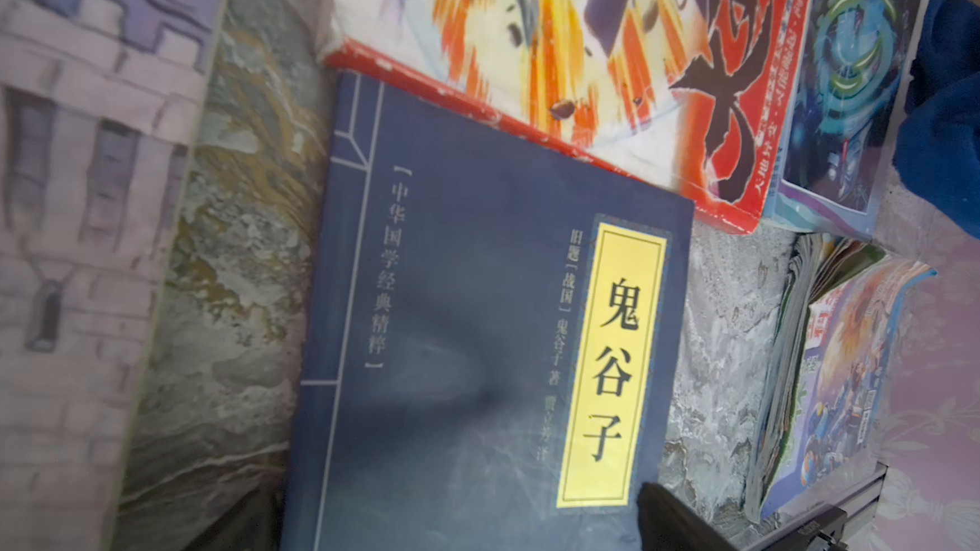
Gripper needs to go left or right to reach the cover at pixel [868, 8]?
A: right
B: left
A
how far ahead of the gripper tips is the cover at pixel [868, 8] along its axis
A: 17.1 inches
B: 8.8 inches
B
do i go right to grab the book at pixel [500, 282]?
A: No
B: Yes
B
Would a 2 inches advance of the TCP along its approach vector fall short of the book at pixel [500, 282]?
A: No
B: Yes
A
